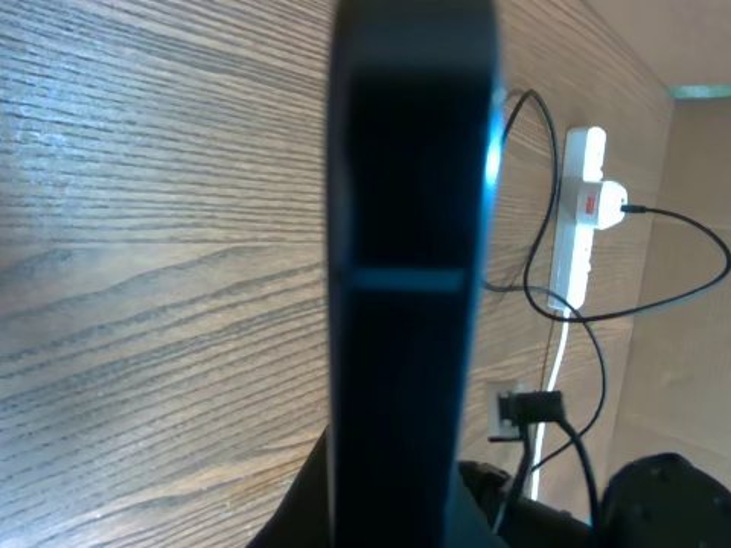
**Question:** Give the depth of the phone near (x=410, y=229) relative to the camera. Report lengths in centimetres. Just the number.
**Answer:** 4.4

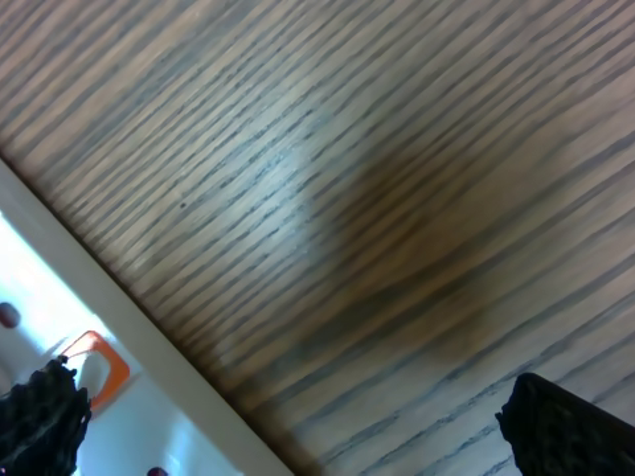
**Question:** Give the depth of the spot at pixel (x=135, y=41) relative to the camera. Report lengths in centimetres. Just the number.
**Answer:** 11.8

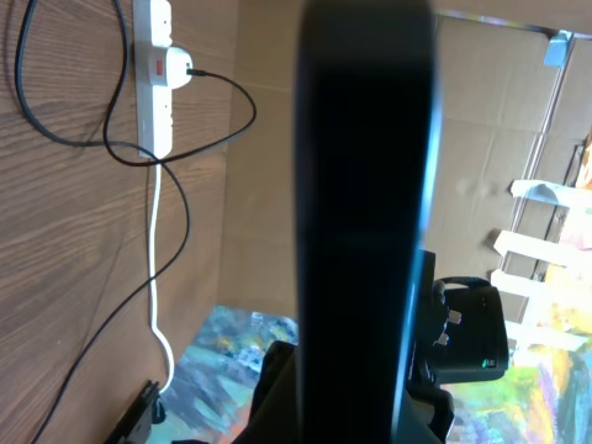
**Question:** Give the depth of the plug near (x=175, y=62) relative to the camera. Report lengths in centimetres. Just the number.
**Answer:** 52.0

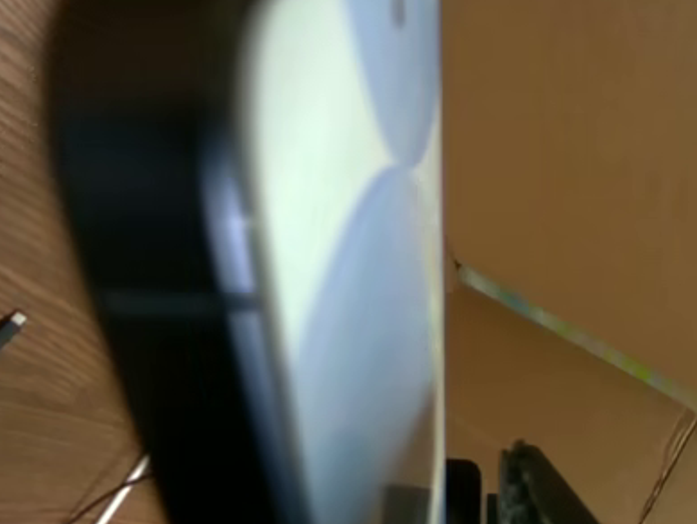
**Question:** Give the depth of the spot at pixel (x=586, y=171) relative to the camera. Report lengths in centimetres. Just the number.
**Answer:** 55.1

